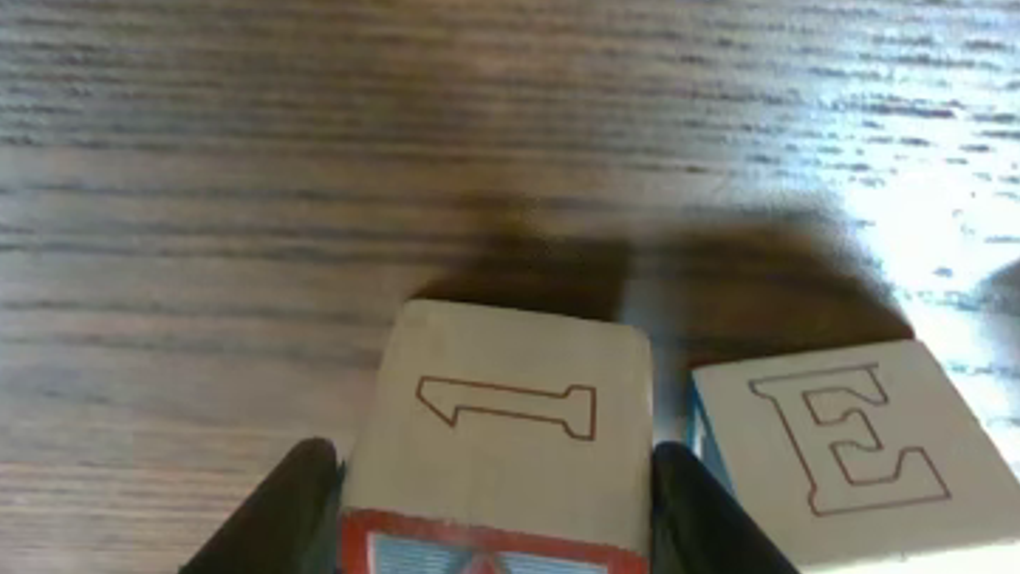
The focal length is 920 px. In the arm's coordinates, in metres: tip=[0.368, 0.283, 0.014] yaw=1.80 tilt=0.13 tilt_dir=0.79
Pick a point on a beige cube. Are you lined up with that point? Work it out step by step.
Beige cube: at (849, 451)
Going straight down, the gripper lands at: (484, 489)
Offset right in the picture ≈ 0.041 m
Offset up in the picture ≈ -0.001 m
Picture right, in the arm's axes = (cos(yaw), sin(yaw)) = (cos(1.80), sin(1.80)) = (-0.227, 0.974)
Picture up, in the arm's axes = (-sin(yaw), cos(yaw)) = (-0.974, -0.227)
Move = offset right × picture right + offset up × picture up = 0.041 × (-0.227, 0.974) + (-0.001) × (-0.974, -0.227) = (-0.008, 0.040) m
New position = tip + move = (0.368, 0.283) + (-0.008, 0.040) = (0.360, 0.323) m
Distance to move = √((-0.008)² + 0.040²) = 0.041 m
Lined up (within 0.02 m)? 0.041 ≥ 0.02, so no
